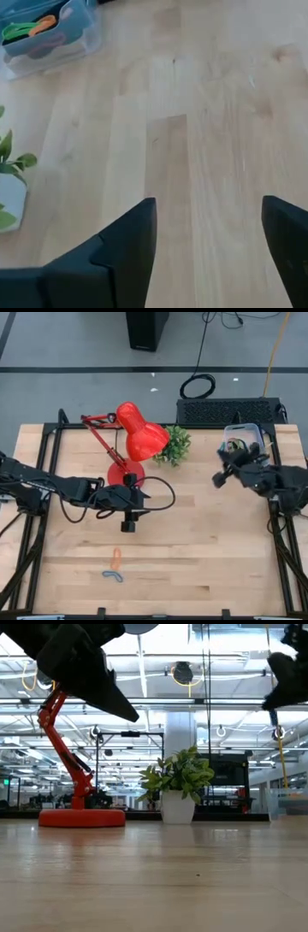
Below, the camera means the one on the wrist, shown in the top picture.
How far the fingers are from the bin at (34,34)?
40.1 cm
